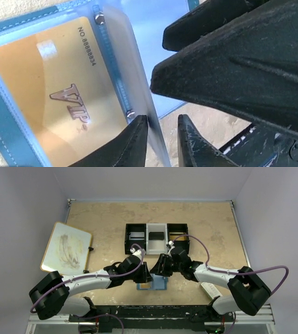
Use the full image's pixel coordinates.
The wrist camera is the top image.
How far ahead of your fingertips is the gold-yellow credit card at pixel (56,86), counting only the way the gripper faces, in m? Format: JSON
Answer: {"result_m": 0.024}
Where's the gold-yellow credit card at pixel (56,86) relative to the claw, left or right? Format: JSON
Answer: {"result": "left"}
